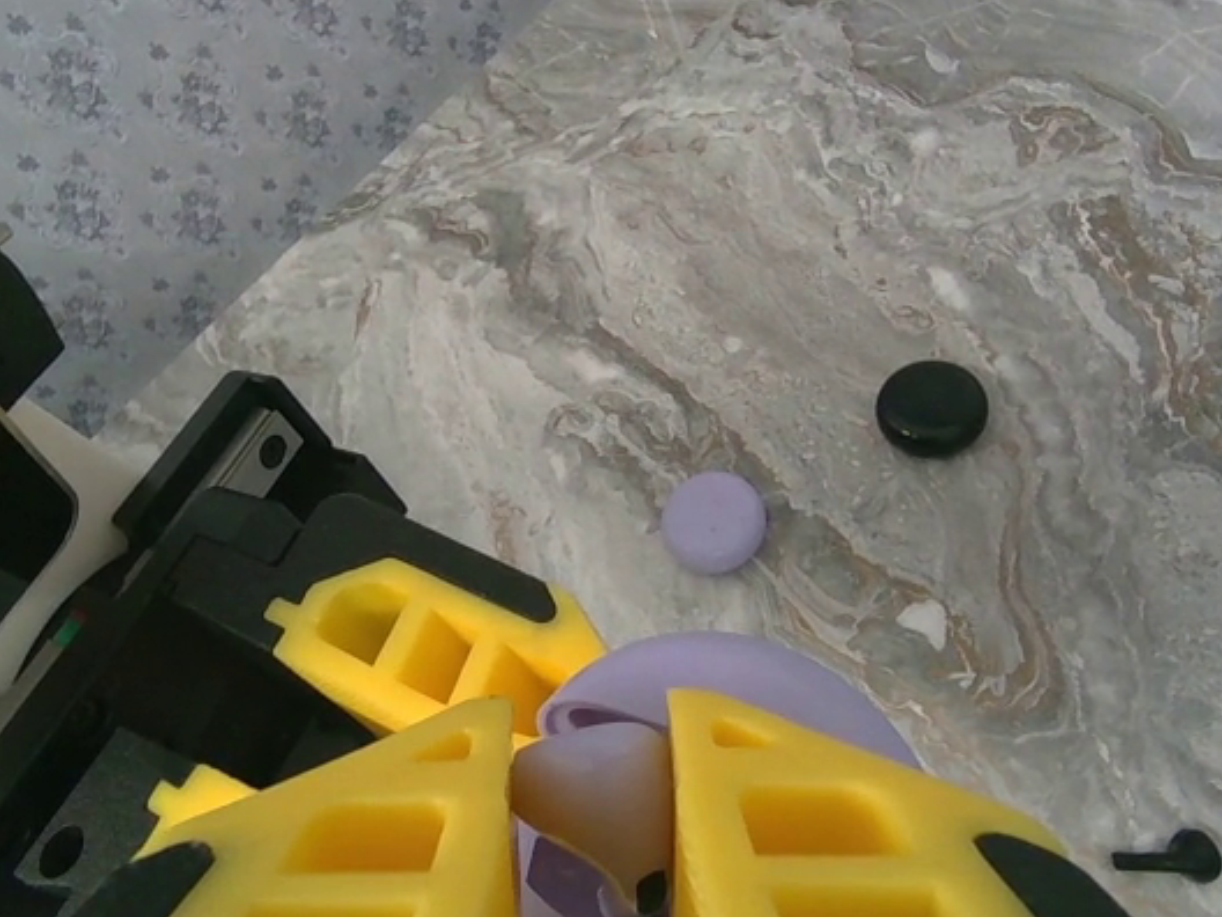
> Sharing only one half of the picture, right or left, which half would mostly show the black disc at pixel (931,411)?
right
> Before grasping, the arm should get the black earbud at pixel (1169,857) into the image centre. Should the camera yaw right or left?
right
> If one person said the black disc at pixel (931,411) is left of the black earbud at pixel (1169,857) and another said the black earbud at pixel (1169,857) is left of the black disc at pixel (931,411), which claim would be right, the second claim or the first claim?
the first claim
